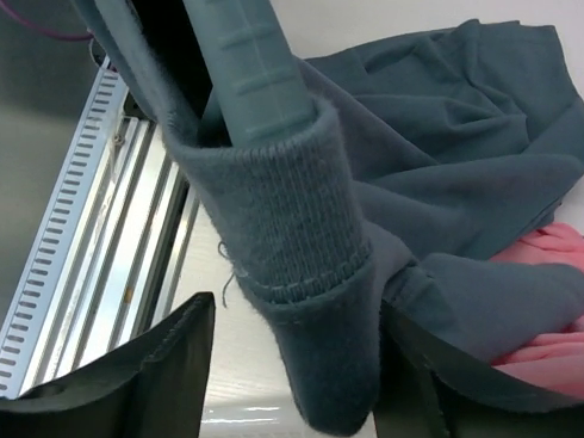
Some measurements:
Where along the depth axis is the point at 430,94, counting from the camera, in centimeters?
approx. 47.5 centimeters
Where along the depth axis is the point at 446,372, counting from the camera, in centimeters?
approx. 8.2 centimeters
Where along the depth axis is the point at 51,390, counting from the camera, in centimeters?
approx. 7.4 centimeters
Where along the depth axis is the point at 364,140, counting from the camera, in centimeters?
approx. 39.1 centimeters
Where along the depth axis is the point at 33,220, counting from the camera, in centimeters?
approx. 47.6 centimeters
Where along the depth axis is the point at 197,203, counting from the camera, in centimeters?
approx. 46.9 centimeters
